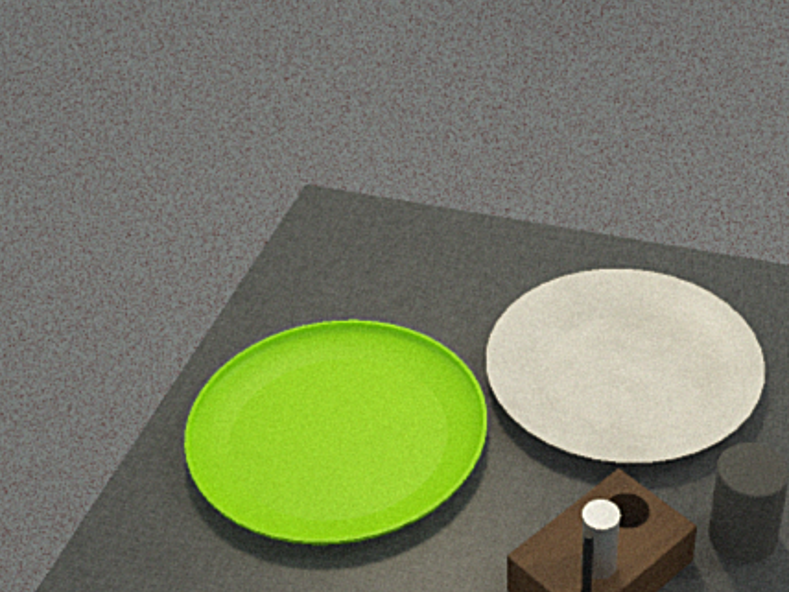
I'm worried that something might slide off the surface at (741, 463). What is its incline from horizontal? Approximately 0°
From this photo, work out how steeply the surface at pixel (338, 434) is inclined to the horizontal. Approximately 0°
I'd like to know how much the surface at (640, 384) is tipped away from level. Approximately 0°
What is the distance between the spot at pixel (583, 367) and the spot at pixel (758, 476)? Approximately 0.22 meters
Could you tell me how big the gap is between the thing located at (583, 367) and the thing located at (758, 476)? Approximately 0.05 meters
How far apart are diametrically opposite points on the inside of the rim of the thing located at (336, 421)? Approximately 0.22 meters
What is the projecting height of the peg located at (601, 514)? Approximately 0.05 meters
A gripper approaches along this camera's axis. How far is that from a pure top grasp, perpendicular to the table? Approximately 49°
